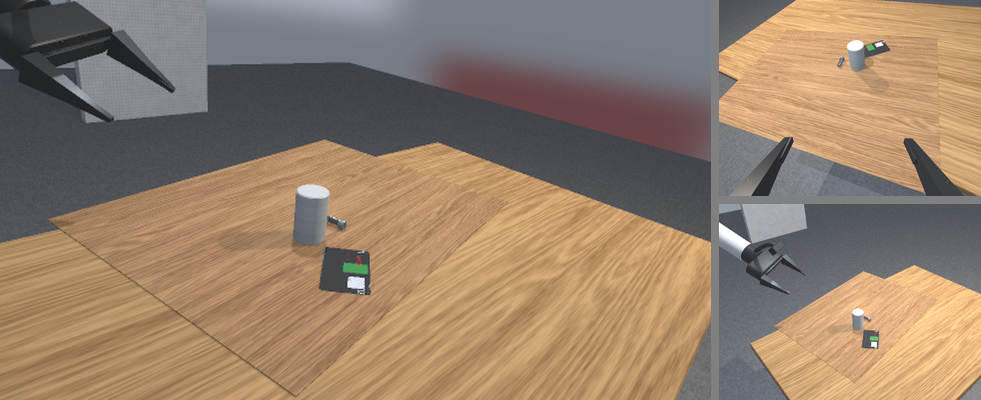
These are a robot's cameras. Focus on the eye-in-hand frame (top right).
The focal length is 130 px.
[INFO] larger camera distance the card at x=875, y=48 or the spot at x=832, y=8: The spot at x=832, y=8
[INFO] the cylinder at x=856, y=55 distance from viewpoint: 0.304m
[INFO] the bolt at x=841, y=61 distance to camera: 0.363m
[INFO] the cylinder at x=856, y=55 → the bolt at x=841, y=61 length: 0.071m
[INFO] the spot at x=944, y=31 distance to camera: 0.389m
